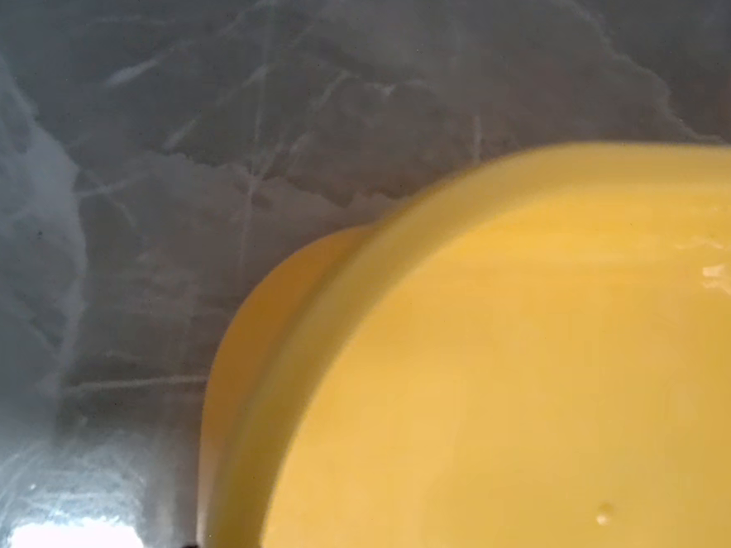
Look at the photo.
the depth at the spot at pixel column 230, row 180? Somewhere near 11.8 centimetres.
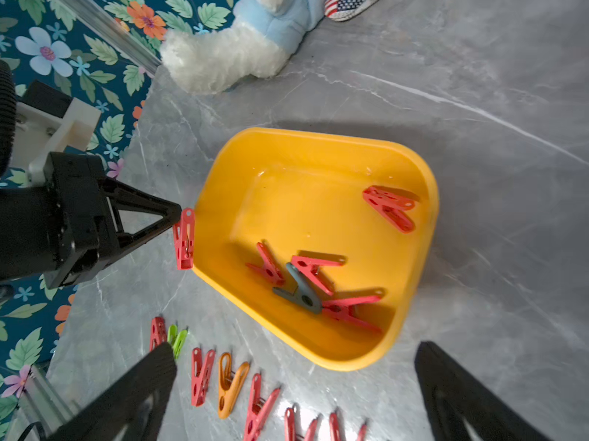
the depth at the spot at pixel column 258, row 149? Somewhere near 29.8 centimetres.
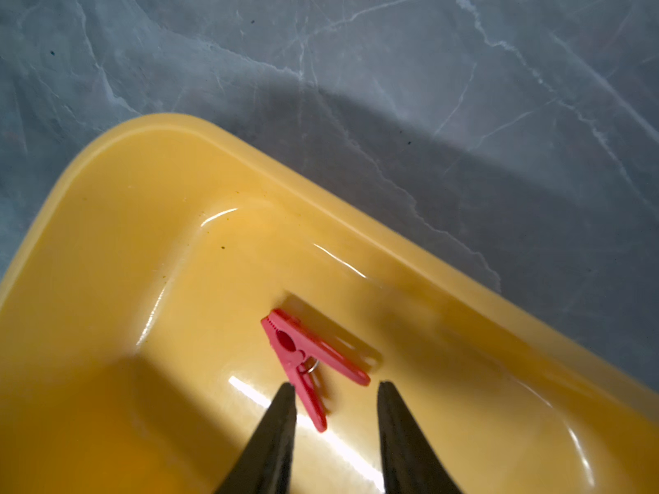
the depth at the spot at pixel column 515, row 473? Somewhere near 12.0 centimetres.
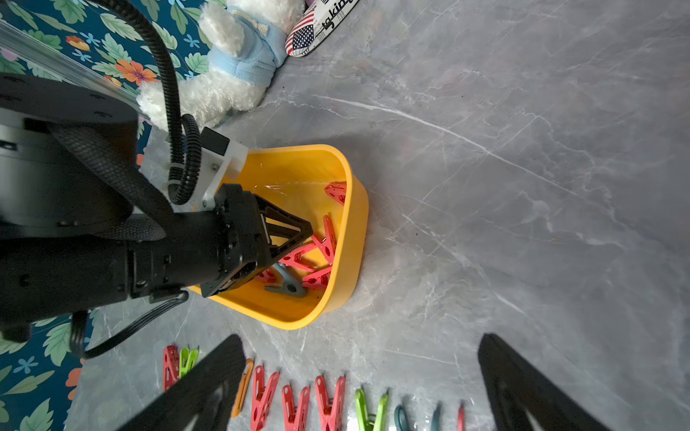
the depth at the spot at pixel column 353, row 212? Somewhere near 22.1 centimetres.
